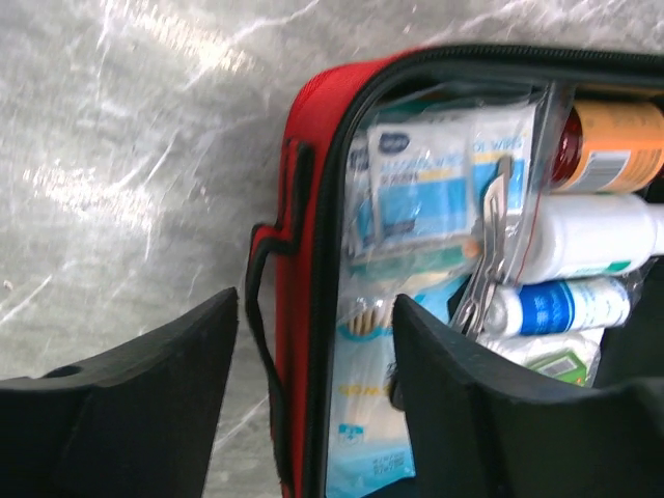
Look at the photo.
How far from the camera would you say the medicine kit seen at (302, 198) is? Answer in centimeters. Leave out the unit.
13
Estimate the camera's range to the blue-labelled bottle seen at (565, 305). Answer in centimeters. Leave out the unit.
22
The white bottle seen at (591, 233) — depth? Answer in centimeters. Leave out the unit.
19
Does the camera see the spot at pixel (86, 313) at a greater distance than the spot at pixel (138, 76)? Return a boolean.
True
